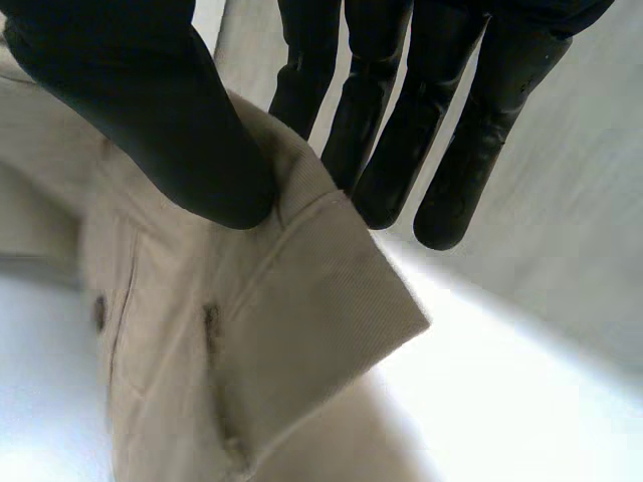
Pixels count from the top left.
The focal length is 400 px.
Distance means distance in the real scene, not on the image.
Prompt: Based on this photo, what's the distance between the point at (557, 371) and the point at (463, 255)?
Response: ~21.5 centimetres

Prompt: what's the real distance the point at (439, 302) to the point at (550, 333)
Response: ~17.6 centimetres

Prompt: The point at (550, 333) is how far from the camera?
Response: ~60.8 centimetres

